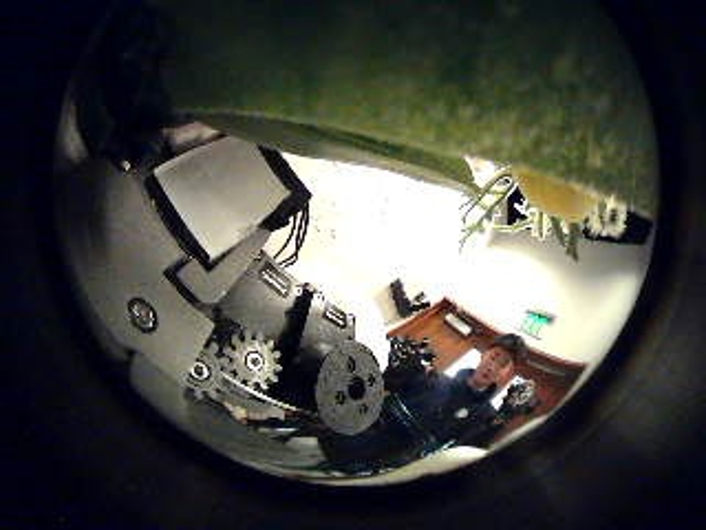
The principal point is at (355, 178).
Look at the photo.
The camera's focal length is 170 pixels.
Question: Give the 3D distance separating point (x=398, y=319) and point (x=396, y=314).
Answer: approximately 0.065 m

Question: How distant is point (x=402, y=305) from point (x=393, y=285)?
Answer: approximately 0.215 m

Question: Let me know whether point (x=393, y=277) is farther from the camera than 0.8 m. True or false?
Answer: true

